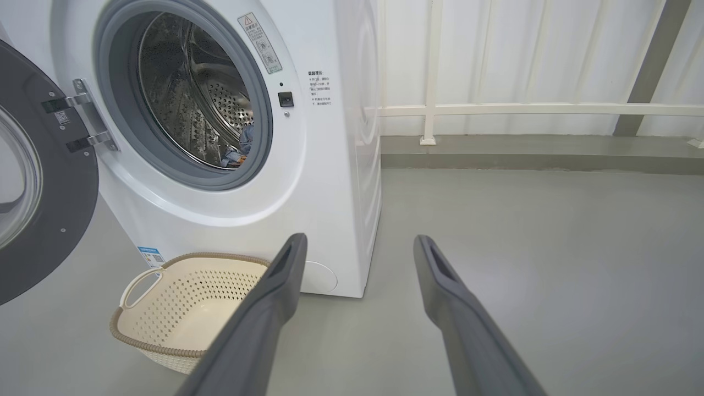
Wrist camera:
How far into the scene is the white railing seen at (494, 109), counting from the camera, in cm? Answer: approx. 104.2cm
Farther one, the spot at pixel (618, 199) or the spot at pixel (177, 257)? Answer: the spot at pixel (618, 199)
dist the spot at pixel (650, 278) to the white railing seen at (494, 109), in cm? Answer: approx. 71.5cm
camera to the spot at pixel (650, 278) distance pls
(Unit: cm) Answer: approx. 56.8cm
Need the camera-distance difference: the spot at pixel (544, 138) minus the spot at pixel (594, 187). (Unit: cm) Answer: approx. 21.8cm
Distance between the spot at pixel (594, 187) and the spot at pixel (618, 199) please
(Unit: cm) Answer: approx. 9.1cm
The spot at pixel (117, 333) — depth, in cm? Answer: approx. 44.2cm
